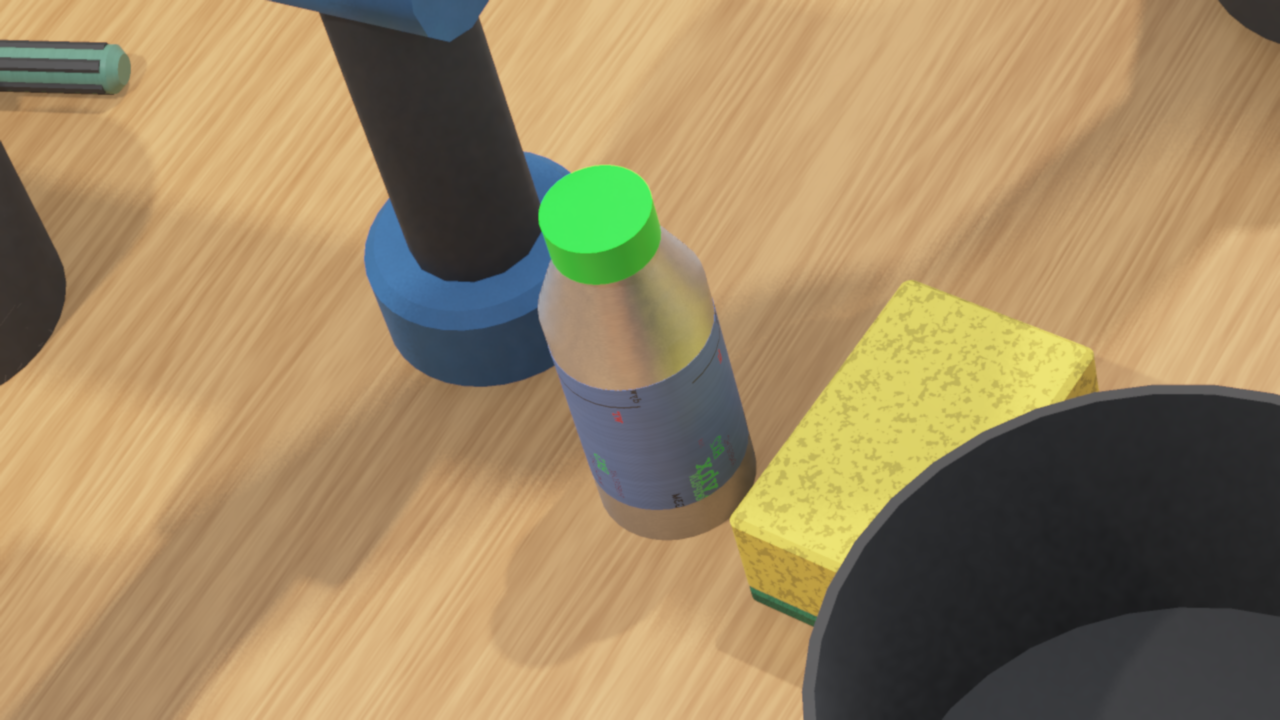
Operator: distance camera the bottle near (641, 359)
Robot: Maybe 881 millimetres.
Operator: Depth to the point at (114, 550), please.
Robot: That's 981 millimetres.
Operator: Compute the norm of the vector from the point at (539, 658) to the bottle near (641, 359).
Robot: Straight line: 99 millimetres.
